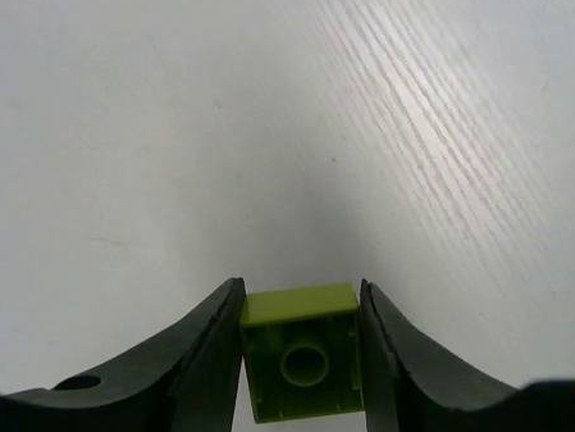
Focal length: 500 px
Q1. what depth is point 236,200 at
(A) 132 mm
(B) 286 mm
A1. (B) 286 mm

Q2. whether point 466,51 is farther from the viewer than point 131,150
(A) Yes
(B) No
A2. (B) No

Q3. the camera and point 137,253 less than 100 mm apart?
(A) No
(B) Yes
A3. (A) No

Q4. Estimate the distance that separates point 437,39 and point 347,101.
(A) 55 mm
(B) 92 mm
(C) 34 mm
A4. (A) 55 mm

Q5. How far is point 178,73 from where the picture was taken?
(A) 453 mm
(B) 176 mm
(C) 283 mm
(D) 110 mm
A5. (C) 283 mm

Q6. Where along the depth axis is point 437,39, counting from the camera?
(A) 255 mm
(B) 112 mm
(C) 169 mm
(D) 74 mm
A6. (A) 255 mm

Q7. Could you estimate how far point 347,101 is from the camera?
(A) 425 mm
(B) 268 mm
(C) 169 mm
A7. (B) 268 mm

